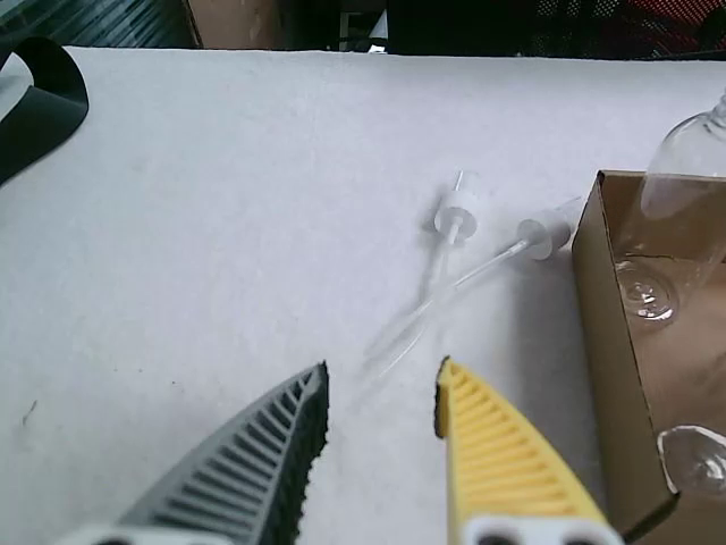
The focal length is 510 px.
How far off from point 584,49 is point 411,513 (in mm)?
444

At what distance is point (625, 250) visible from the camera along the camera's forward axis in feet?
0.739

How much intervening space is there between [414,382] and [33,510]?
0.503 feet

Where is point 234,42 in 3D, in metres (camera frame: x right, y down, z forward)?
(-0.160, -0.309, 0.713)

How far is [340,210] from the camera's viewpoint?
0.280 metres

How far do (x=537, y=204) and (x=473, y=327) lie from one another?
0.088 meters

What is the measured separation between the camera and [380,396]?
8.52 inches

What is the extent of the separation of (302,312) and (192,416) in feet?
0.212

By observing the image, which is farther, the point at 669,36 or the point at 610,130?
the point at 669,36

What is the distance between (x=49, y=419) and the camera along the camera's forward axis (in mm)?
211

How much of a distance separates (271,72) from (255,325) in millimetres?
202

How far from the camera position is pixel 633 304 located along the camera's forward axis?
0.238 meters

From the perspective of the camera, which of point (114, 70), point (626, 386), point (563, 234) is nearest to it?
point (626, 386)

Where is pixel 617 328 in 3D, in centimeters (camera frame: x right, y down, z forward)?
(9.6, 2.2, 18.7)

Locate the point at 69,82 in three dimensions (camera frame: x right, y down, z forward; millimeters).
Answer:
(-191, -126, 352)

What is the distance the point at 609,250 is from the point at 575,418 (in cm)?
6.9

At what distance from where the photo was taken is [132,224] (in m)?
0.275

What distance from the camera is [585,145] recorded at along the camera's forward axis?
0.308 m

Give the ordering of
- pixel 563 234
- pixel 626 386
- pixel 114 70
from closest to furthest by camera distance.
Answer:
1. pixel 626 386
2. pixel 563 234
3. pixel 114 70

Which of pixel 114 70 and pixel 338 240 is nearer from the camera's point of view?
pixel 338 240

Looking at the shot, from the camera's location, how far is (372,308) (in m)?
0.242

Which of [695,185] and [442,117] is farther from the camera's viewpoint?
[442,117]

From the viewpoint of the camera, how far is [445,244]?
0.264 metres
